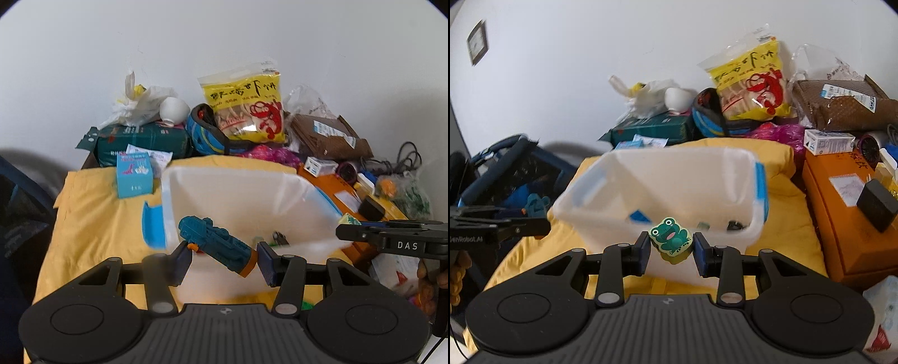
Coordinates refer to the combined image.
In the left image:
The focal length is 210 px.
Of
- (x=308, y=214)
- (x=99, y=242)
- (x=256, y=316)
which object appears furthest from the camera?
(x=308, y=214)

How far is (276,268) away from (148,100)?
1.834 ft

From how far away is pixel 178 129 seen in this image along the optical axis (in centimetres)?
57.4

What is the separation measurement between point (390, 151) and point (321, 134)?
273 millimetres

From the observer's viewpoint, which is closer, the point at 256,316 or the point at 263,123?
the point at 256,316

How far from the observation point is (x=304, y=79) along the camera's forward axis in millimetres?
637

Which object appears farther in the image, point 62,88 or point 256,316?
point 62,88

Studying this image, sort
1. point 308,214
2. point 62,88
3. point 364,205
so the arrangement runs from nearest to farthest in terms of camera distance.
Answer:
point 308,214, point 364,205, point 62,88

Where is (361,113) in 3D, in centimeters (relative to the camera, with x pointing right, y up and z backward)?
(53.9, 33.6, -63.5)

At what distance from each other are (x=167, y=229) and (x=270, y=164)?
0.40 meters

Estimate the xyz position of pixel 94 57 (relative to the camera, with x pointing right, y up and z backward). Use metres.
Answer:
(-0.404, 0.441, -0.442)

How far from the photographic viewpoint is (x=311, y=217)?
349 millimetres

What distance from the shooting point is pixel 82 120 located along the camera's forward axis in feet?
1.83

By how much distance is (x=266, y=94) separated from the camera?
1.889ft

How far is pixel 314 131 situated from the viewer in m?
0.55

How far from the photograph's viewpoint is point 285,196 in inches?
15.36

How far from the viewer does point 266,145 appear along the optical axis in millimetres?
612

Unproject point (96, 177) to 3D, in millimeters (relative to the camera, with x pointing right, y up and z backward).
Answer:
(-279, 47, -398)

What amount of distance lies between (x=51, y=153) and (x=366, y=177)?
3.483 feet

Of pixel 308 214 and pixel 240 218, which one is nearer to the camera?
pixel 308 214

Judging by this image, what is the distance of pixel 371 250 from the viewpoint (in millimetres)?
378

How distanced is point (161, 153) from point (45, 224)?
17.02 inches

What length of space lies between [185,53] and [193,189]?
19.14 inches
